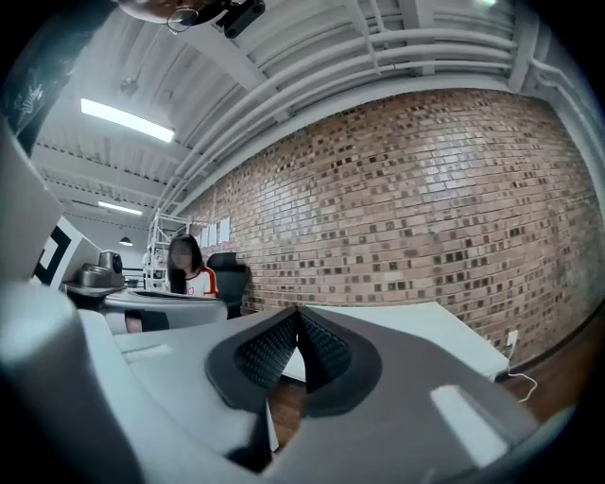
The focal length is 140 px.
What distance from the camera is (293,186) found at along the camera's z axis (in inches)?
43.30

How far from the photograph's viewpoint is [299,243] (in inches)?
39.52

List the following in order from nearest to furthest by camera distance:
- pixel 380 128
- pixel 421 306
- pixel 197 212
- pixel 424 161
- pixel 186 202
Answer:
1. pixel 421 306
2. pixel 424 161
3. pixel 380 128
4. pixel 197 212
5. pixel 186 202

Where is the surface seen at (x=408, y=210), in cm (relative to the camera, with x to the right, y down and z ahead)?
(60.1, -14.7, 68.3)

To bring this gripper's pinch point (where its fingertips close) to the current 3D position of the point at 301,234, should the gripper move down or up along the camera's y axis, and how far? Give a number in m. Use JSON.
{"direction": "up", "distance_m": 0.066}

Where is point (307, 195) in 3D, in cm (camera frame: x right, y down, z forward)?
(4.7, -30.4, 102.4)

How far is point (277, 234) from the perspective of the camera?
110.9 cm

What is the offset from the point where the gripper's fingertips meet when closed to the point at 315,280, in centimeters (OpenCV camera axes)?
(9.8, 23.2, 80.0)

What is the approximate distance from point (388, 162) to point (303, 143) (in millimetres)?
725

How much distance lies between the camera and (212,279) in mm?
834

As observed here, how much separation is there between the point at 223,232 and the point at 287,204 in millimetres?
884

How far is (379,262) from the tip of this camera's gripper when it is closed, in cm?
77.3

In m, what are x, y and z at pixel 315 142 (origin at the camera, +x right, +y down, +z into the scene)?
(0.116, -0.783, 1.058)

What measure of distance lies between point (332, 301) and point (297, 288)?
25.7cm

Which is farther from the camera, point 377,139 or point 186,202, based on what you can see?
point 186,202

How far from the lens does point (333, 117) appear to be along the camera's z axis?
1.004 m

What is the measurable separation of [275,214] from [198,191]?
1.966 meters

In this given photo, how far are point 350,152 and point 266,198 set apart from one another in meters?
0.781

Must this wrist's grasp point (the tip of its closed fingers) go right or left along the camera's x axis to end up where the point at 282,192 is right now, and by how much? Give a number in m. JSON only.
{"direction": "left", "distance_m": 0.151}

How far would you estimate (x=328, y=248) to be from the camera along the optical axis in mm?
894

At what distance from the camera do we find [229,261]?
3.802 ft

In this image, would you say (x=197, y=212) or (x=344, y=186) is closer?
(x=344, y=186)

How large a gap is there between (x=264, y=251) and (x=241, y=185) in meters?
0.824

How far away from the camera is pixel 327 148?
3.260 ft

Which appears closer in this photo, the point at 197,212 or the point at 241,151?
the point at 241,151

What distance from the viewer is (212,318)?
0.324 feet

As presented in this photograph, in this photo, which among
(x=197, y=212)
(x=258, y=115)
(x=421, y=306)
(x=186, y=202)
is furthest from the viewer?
(x=186, y=202)
